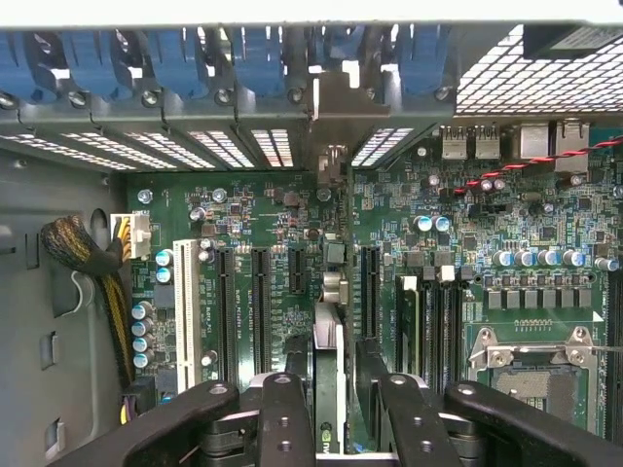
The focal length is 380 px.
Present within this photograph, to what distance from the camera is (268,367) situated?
0.219 meters

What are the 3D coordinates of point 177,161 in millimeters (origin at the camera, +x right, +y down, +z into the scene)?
(-64, -37, 183)

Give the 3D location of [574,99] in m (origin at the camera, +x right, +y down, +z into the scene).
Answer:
(0.109, -0.057, 0.157)

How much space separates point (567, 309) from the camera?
22.1 centimetres

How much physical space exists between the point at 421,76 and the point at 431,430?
0.084 metres

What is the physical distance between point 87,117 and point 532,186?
221mm

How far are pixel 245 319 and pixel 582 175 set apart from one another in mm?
210

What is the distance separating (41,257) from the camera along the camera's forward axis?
15.6 centimetres

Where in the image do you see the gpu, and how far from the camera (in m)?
[330, 341], 0.136 m

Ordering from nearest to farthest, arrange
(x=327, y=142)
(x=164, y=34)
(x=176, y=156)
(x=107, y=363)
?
(x=164, y=34) < (x=327, y=142) < (x=176, y=156) < (x=107, y=363)

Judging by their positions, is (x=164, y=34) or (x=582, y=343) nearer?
(x=164, y=34)

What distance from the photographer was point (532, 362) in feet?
0.723

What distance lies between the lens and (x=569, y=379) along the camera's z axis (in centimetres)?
22.1

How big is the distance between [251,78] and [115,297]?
0.504 feet

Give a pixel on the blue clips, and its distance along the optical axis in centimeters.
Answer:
(264, 58), 9.2 centimeters

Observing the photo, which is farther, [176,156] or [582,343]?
[582,343]

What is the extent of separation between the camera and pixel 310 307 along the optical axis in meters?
0.219

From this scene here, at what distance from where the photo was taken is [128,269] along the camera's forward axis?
0.215m

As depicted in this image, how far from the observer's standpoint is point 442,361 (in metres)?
0.219
